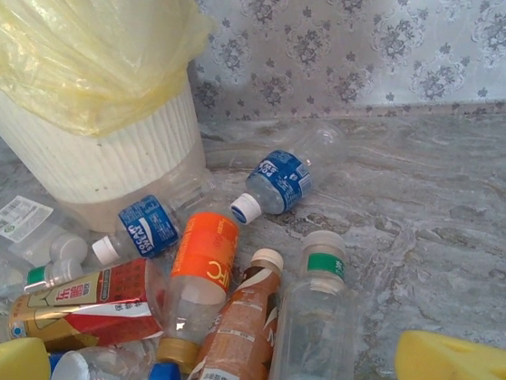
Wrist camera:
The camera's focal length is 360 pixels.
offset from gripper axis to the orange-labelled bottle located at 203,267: Left 1.4 cm, down 10.9 cm.
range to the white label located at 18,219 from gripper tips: 44.2 cm.
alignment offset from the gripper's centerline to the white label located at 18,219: Left 25.5 cm, down 12.1 cm.
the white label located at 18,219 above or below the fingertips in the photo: Above.
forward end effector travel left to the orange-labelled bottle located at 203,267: 20.7 cm.
